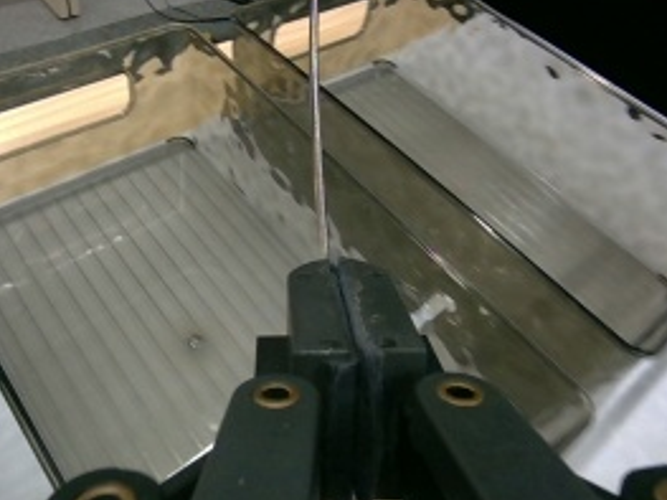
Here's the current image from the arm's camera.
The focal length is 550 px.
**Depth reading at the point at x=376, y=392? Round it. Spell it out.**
eight centimetres

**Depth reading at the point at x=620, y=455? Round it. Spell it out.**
twenty-seven centimetres

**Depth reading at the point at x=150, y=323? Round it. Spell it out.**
twenty-six centimetres

